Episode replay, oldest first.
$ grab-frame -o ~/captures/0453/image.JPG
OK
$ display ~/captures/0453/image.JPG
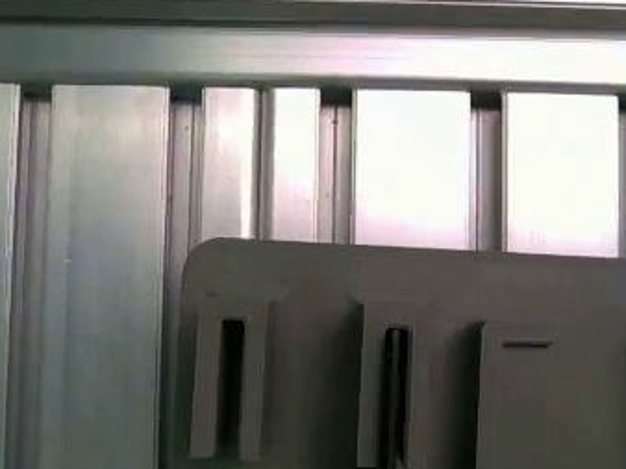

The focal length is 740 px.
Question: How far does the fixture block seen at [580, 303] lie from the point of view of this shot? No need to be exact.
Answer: 18 cm or so.

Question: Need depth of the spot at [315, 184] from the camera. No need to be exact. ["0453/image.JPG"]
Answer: I'd say 19 cm.

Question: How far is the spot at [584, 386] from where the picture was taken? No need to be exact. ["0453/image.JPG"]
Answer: 18 cm or so.

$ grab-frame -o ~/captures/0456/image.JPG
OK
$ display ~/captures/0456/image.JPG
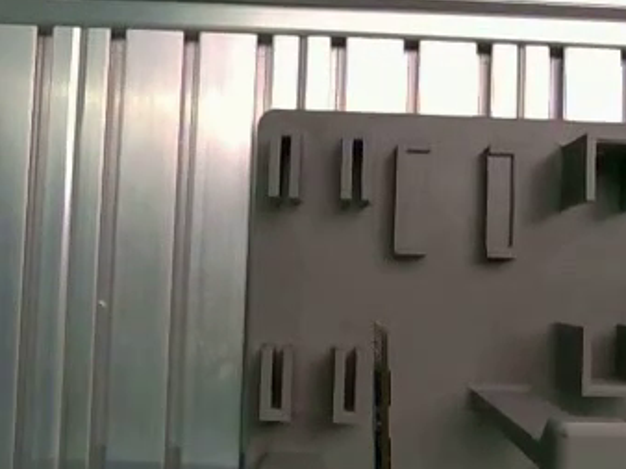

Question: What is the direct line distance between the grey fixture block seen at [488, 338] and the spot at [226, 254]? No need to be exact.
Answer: Around 14 cm, point to point.

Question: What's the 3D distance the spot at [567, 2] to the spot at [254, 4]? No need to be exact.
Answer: Around 17 cm, point to point.

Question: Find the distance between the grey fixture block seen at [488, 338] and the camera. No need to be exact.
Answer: About 38 cm.

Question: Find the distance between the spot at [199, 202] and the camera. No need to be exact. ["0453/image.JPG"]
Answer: 19 cm, roughly.

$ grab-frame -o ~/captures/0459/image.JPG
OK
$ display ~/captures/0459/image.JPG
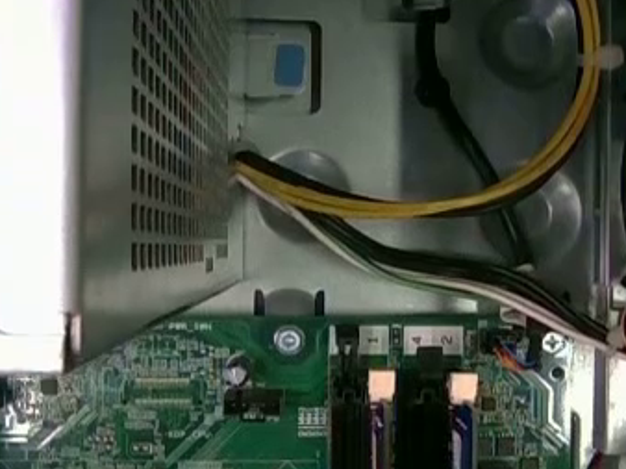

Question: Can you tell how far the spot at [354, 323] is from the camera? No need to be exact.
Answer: The depth is 20 cm.

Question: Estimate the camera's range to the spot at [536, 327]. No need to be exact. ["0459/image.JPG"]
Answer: It's 20 cm away.

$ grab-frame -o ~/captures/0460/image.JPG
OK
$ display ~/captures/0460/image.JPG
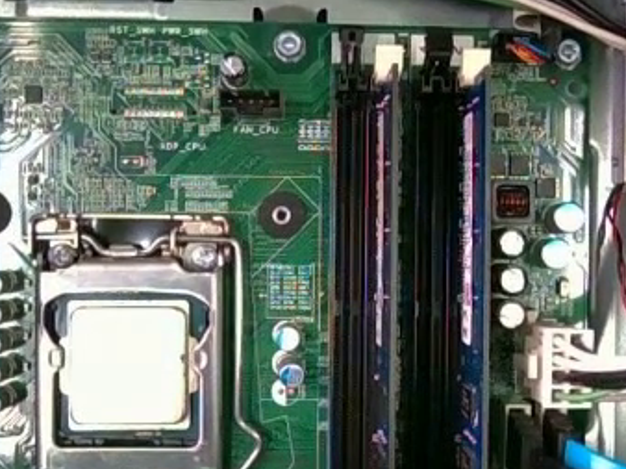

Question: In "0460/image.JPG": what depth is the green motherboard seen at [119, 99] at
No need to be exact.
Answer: Maybe 19 cm.

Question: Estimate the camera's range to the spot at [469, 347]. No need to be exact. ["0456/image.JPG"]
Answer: Estimated at 38 cm.

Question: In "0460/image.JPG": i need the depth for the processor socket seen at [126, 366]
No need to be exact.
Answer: Its depth is about 18 cm.

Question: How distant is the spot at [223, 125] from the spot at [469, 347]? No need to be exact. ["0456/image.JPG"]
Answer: Close to 18 cm.

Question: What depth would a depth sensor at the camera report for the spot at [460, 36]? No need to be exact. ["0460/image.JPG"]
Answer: Depth: 19 cm.

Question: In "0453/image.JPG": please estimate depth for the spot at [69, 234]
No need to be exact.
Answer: 19 cm from the camera.

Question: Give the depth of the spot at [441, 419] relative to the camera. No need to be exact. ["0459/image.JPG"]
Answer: The depth is 19 cm.

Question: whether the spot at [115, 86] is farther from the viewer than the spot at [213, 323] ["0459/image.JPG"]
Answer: No.

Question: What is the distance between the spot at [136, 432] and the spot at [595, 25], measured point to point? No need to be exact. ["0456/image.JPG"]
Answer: Around 33 cm, point to point.

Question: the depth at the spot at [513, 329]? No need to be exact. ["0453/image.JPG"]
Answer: Approximately 17 cm.

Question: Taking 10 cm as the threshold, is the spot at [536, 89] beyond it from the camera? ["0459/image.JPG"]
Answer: Yes.

